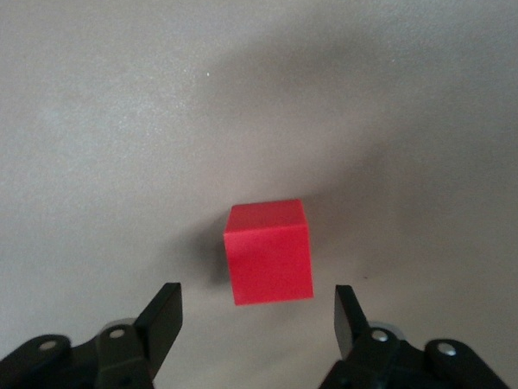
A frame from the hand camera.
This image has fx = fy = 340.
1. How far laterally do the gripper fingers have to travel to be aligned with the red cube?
Right: 0.5 centimeters
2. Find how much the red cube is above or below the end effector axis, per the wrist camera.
Up: 4.3 centimeters
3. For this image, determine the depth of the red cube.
14.2 centimeters
